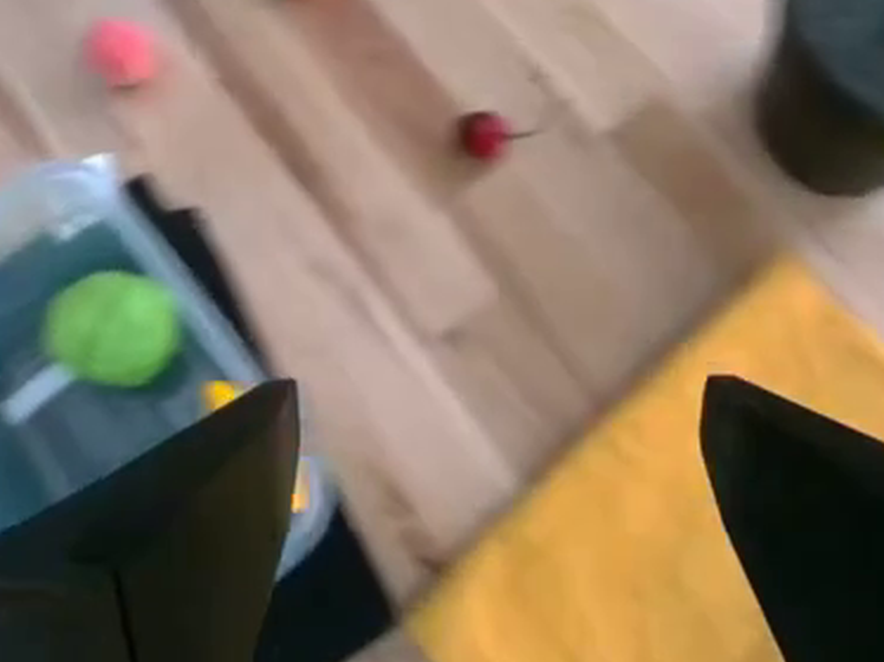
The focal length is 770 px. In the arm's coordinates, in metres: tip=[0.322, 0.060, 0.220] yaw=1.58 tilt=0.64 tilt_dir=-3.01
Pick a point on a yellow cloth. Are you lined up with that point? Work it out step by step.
Yellow cloth: pixel (594, 608)
Going straight down, the gripper lands at: (512, 469)
Error right in the picture ≈ 0.032 m
Error up in the picture ≈ -0.054 m
Picture right, in the arm's axes = (cos(yaw), sin(yaw)) = (cos(1.58), sin(1.58)) = (-0.009, 1.000)
Picture up, in the arm's axes = (-sin(yaw), cos(yaw)) = (-1.000, -0.009)
Move = error right × picture right + error up × picture up = 0.032 × (-0.009, 1.000) + (-0.054) × (-1.000, -0.009) = (0.054, 0.032) m
Target = tip + move = (0.322, 0.060) + (0.054, 0.032) = (0.376, 0.092) m
Distance to move = √(0.054² + 0.032²) = 0.063 m
Lined up (within 0.02 m)? 0.063 ≥ 0.02, so no
